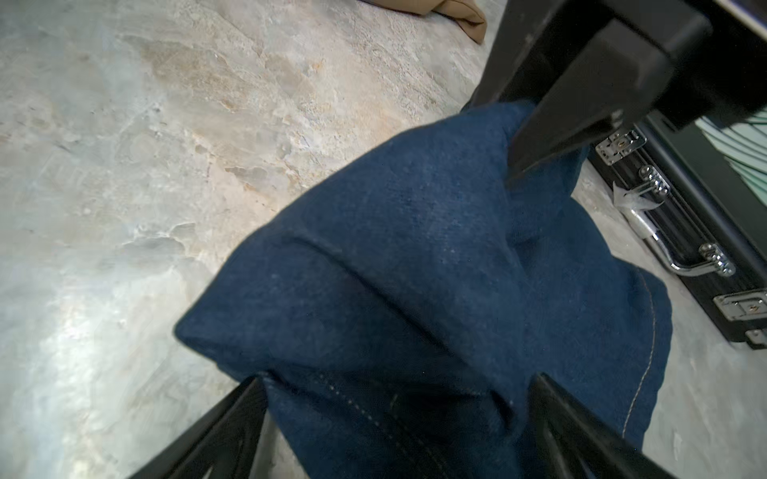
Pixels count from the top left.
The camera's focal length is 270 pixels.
Rotate the picture 90 degrees anticlockwise: which edge, top or bottom, is the black hard case at (685, 232) now closer to? Return JSON. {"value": "top"}
If the photo were rotated 180 degrees, which side would the black hard case at (685, 232) end up on, right or left? Return JSON. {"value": "left"}
